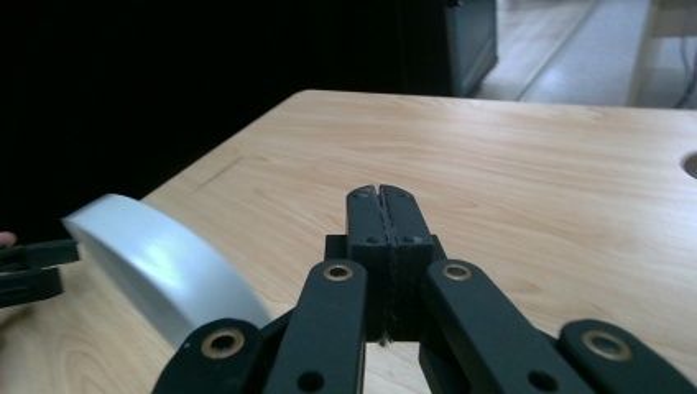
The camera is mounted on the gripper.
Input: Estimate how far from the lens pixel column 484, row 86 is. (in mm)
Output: 1770mm
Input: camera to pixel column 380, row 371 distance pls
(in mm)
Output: 213mm
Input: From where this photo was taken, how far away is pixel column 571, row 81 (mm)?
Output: 1598mm
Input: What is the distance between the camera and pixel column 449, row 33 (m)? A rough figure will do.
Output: 1.28m
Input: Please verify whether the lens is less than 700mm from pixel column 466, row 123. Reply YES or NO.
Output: YES
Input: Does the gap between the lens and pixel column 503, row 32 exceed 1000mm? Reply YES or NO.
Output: YES
